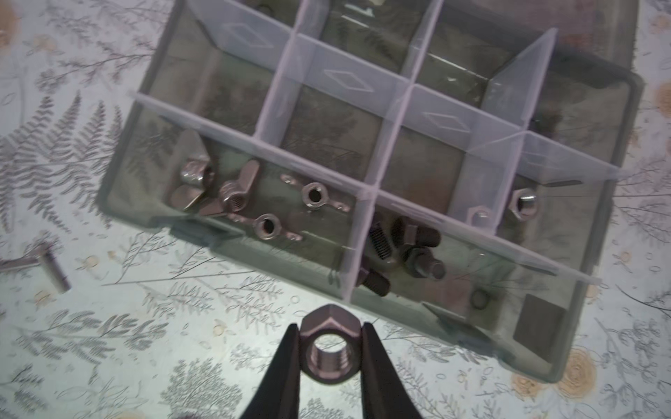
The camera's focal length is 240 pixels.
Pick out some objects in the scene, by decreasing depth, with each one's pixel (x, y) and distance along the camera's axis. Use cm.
dark metal bolt: [480, 299]; 19.5 cm
clear plastic compartment box: [229, 72]; 19.1 cm
dark metal bolt: [382, 245]; 17.5 cm
dark metal bolt: [420, 262]; 17.4 cm
dark metal bolt: [368, 277]; 17.2 cm
dark metal bolt: [405, 230]; 16.9 cm

